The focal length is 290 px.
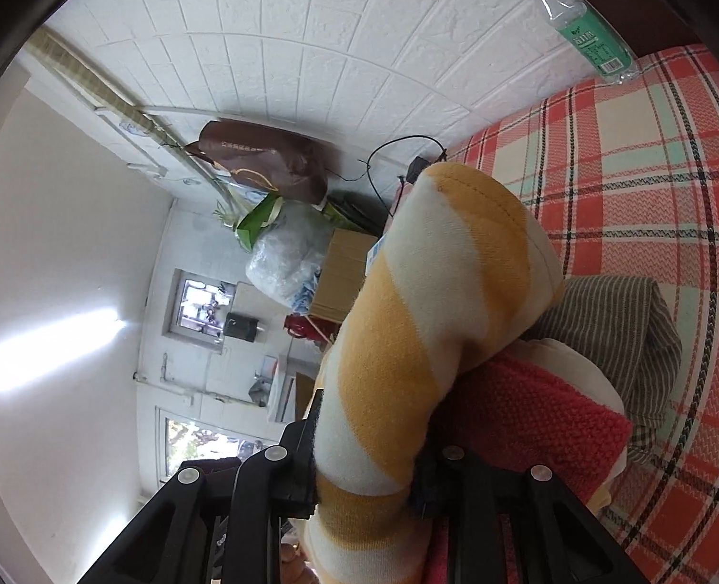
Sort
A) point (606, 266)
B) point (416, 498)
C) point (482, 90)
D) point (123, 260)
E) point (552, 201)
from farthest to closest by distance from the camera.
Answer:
point (123, 260) > point (482, 90) > point (552, 201) > point (606, 266) > point (416, 498)

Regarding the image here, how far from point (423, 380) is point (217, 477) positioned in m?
0.064

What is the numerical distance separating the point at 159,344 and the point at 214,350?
503 millimetres

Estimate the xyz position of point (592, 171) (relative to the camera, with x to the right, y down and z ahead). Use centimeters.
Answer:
(22.5, -12.5, 20.0)

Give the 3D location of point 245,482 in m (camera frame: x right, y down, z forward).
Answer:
(-0.029, 0.047, 0.058)

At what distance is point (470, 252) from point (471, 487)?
0.189 feet

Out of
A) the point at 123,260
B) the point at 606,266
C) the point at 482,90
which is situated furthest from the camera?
the point at 123,260

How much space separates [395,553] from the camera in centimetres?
5.8

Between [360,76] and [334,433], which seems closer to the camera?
[334,433]

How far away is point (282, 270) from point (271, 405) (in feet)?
4.334

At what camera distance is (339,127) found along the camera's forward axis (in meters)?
0.634

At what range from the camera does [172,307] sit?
80.04 inches

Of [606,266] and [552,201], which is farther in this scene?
[552,201]

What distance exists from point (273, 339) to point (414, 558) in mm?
2231

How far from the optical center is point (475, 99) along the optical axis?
0.394 meters

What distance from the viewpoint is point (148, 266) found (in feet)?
6.044

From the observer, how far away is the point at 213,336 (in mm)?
2148

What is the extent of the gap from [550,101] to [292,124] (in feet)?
1.981

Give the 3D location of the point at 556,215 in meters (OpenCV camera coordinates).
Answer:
(0.202, -0.085, 0.247)

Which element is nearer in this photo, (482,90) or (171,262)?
(482,90)

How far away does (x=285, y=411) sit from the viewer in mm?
1957

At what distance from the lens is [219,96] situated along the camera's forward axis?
552 mm

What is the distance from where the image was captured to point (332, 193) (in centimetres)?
111.5
